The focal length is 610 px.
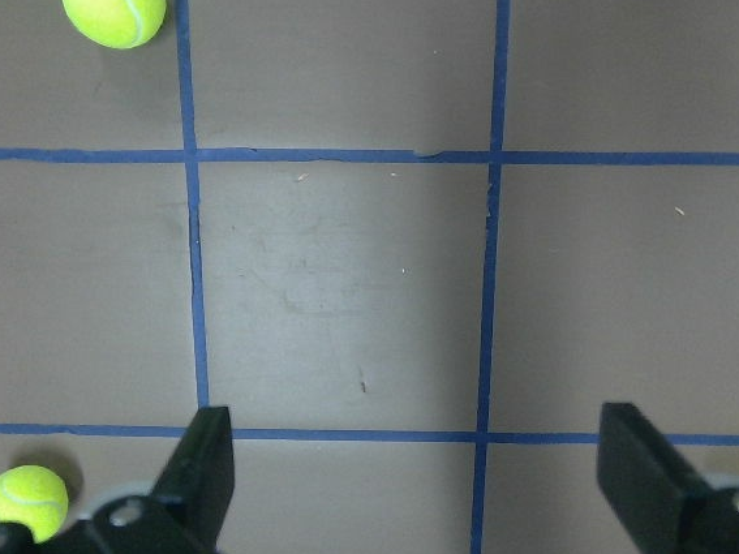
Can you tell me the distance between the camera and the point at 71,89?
18.51 inches

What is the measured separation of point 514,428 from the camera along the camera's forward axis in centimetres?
52.9

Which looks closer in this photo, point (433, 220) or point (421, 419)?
point (433, 220)

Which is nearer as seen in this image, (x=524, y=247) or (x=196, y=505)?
(x=196, y=505)

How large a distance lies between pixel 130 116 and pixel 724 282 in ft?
1.62

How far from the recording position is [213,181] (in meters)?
0.48

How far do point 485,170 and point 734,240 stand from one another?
0.21 meters

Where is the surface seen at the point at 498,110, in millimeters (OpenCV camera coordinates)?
(99, -129, 467)

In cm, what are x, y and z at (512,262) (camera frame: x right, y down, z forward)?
(11.6, -1.2, 49.5)

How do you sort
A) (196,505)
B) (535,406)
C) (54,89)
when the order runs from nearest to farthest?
(196,505) → (54,89) → (535,406)

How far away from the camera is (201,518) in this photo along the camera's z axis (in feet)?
0.39

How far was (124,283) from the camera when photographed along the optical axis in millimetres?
506

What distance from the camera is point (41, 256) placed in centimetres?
50.2

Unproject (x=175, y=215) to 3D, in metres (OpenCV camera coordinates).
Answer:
(-0.157, -0.049, 0.491)

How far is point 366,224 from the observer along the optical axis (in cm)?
49.0

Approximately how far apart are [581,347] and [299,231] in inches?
10.00

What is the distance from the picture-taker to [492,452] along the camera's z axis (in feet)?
1.75

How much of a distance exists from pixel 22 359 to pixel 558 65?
0.50 metres

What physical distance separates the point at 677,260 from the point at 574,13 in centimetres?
21.1

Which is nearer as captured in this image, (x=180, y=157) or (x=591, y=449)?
(x=180, y=157)

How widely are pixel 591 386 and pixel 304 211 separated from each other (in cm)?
28.2

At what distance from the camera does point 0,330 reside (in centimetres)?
51.7

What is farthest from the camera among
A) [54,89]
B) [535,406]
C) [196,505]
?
[535,406]
